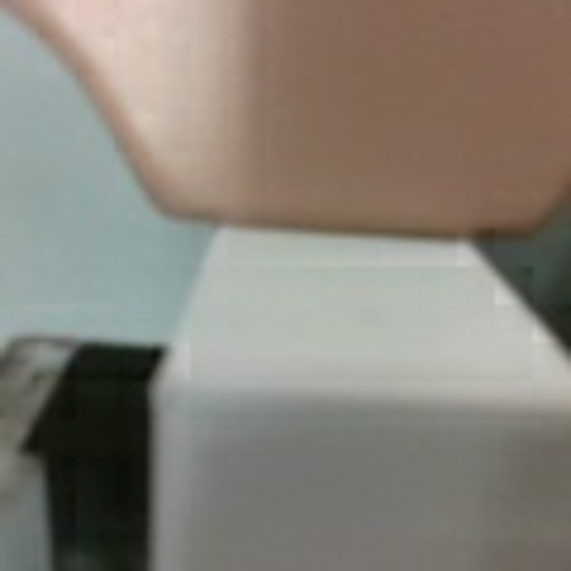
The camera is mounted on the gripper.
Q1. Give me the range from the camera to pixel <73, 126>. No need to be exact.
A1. 26 centimetres, roughly.

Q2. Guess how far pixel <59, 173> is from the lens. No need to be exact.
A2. It's about 27 centimetres away.

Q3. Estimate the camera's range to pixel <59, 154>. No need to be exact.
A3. Approximately 27 centimetres.

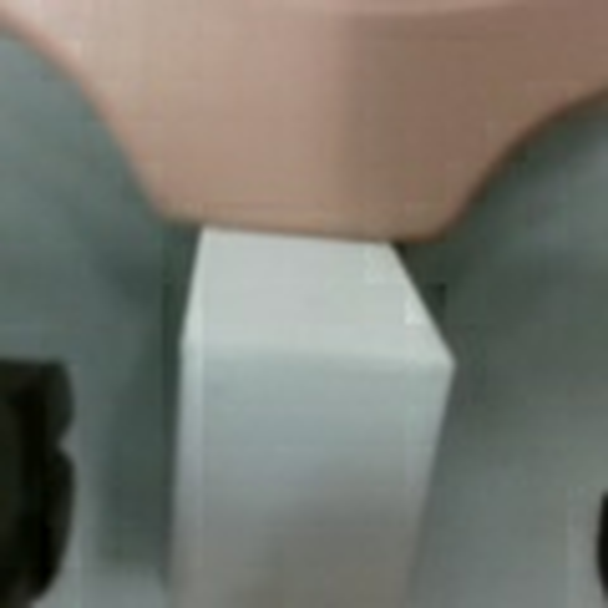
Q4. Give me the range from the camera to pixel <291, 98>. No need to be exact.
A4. 7 centimetres, roughly.

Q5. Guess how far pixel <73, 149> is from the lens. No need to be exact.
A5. It's about 9 centimetres away.

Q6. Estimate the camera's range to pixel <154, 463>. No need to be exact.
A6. Approximately 11 centimetres.

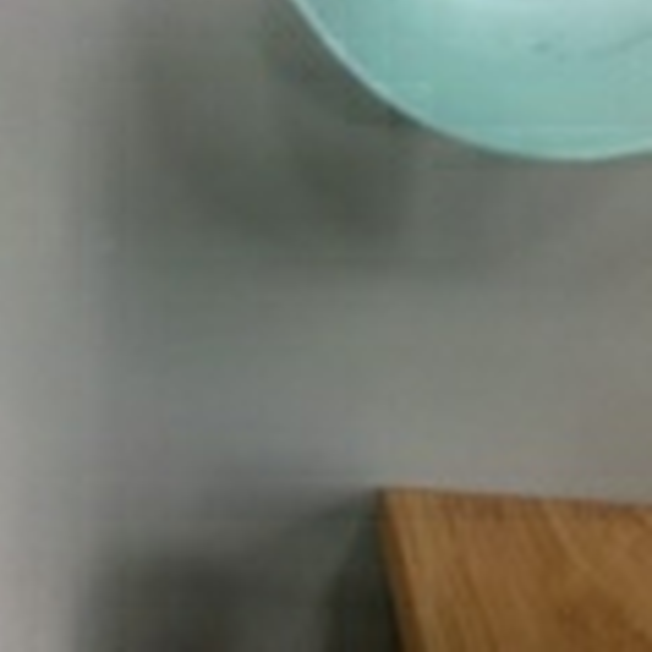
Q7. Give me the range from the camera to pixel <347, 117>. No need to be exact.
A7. 20 centimetres, roughly.

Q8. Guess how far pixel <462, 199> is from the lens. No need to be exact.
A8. It's about 21 centimetres away.

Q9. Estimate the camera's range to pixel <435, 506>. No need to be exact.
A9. Approximately 23 centimetres.

